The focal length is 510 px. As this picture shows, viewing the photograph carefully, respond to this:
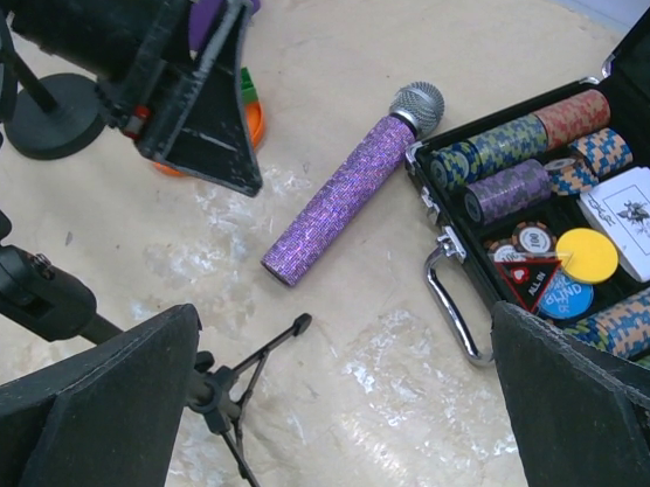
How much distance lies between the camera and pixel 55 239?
49.8 centimetres

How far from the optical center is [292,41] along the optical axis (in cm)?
58.9

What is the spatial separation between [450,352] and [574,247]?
0.137 metres

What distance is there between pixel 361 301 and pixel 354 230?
0.230 feet

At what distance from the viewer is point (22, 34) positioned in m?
0.265

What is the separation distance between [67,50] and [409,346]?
0.314 metres

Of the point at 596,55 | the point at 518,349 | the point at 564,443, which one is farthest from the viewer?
the point at 596,55

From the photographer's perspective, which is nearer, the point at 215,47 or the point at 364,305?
the point at 215,47

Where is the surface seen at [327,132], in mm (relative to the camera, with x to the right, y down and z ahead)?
(4, -114, 526)

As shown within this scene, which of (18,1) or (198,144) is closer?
(18,1)

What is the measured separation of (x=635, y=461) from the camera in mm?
73

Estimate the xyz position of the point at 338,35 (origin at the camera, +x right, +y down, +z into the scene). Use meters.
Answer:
(0.016, -0.239, 0.588)

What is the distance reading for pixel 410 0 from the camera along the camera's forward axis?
1.979ft

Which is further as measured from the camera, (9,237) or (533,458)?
(9,237)

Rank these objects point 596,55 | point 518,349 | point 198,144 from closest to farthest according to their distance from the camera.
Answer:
point 518,349, point 198,144, point 596,55

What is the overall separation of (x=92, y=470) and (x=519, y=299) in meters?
0.375

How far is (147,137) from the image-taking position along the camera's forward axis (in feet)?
0.937

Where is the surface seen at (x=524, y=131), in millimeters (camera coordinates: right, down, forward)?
(179, -101, 448)

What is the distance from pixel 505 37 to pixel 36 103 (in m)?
0.517

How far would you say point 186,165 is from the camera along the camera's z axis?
0.985 feet

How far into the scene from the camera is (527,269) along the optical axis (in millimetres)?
417

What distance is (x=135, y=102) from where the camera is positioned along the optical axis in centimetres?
28.1

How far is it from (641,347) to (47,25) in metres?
0.429
